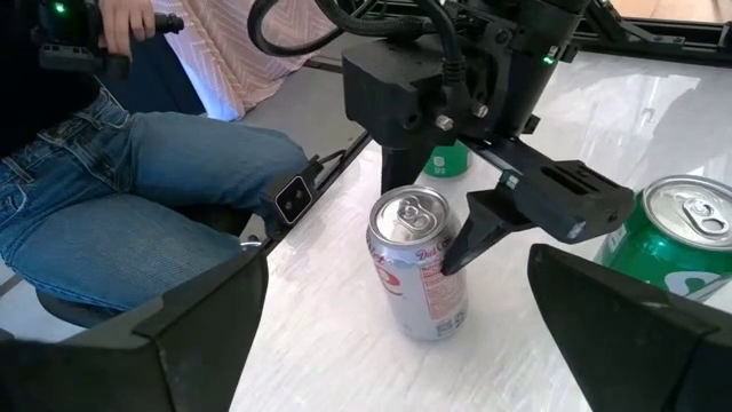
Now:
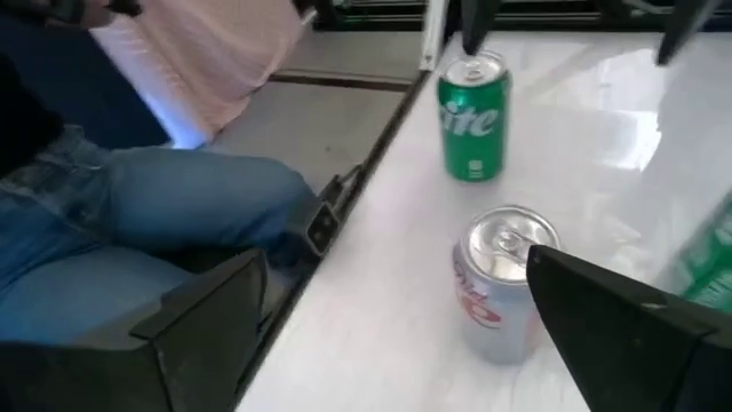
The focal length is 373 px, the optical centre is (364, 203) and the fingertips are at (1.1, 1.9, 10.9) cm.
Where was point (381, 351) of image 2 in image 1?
[321, 312]
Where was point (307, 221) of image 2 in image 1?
[278, 191]
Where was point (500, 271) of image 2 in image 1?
[396, 238]
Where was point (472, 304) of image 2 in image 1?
[378, 268]
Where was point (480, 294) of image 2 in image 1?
[378, 255]
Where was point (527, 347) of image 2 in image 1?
[437, 319]
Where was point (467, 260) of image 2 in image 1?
[374, 226]
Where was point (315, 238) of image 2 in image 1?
[284, 207]
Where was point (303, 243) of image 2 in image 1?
[273, 210]
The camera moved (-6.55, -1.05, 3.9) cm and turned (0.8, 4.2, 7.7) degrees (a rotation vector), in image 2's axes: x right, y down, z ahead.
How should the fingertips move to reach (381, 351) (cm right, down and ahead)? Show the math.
In image 1: (321, 312)
Lens distortion: small
Without the rotation = (321, 312) rotated by (-0.8, -4.2, -7.7) degrees = (308, 325)
Shift in x = 308 − 381 = -73 px
Pixels from centre = 308 − 364 = -56 px
Depth = (focal length × move right − pixels from centre × move ahead) / shift = (373 × (-6.55) − (-56) × 3.9) / (-73) = (-2443.15 − (-218.4)) / (-73) = -2224.75 / (-73) = 30.5 cm
Right of the camera = (x − centre x) × depth / focal length = (381 − 364) × 30.5 / 373 = 1.4 cm
Down from the camera = (y − centre y) × depth / focal length = (351 − 203) × 30.5 / 373 = 12.1 cm
From the fingertips = (right, down, depth) − fingertips = (1.4, 12.1, 30.5) − (1.1, 1.9, 10.9) = (0.3, 10.2, 19.6) cm
Between the fingers? no
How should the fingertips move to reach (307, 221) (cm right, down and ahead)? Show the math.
In image 1: (278, 191)
Lens distortion: small
Without the rotation = (278, 191) rotated by (-0.8, -4.2, -7.7) degrees = (248, 210)
Shift in x = 248 − 307 = -59 px
Pixels from centre = 248 − 364 = -116 px
Depth = (focal length × move right − pixels from centre × move ahead) / shift = (373 × (-6.55) − (-116) × 3.9) / (-59) = (-2443.15 − (-452.4)) / (-59) = -1990.75 / (-59) = 33.7 cm
Right of the camera = (x − centre x) × depth / focal length = (307 − 364) × 33.7 / 373 = -5.1 cm
Down from the camera = (y − centre y) × depth / focal length = (221 − 203) × 33.7 / 373 = 1.6 cm
From the fingertips = (right, down, depth) − fingertips = (-5.1, 1.6, 33.7) − (1.1, 1.9, 10.9) = (-6.2, -0.3, 22.8) cm
Between the fingers? no
